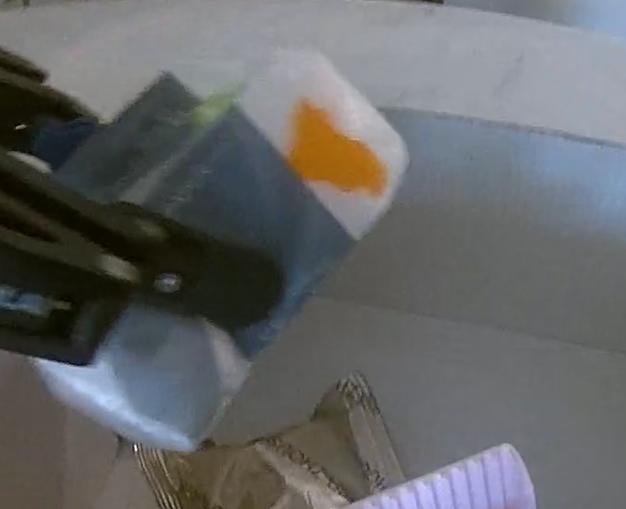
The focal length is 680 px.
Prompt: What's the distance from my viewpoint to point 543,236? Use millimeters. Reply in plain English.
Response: From the look of it, point 543,236 is 258 millimetres from the camera.

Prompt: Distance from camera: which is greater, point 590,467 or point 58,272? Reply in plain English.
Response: Given point 590,467 and point 58,272, the farther one from the lens is point 590,467.

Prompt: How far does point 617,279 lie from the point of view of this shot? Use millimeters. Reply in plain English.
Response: Point 617,279 has a depth from the camera of 257 millimetres.

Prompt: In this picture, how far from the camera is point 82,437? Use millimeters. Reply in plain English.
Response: The estimated depth of point 82,437 from the camera is 255 millimetres.

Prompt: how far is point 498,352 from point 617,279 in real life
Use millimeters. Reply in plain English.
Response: The direct distance between point 617,279 and point 498,352 works out to 66 millimetres.

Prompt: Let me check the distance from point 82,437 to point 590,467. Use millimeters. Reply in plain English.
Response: Point 82,437 and point 590,467 sit about 206 millimetres from each other.

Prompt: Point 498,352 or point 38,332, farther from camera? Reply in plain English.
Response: Of the pair point 498,352 and point 38,332, the one farther out is point 498,352.

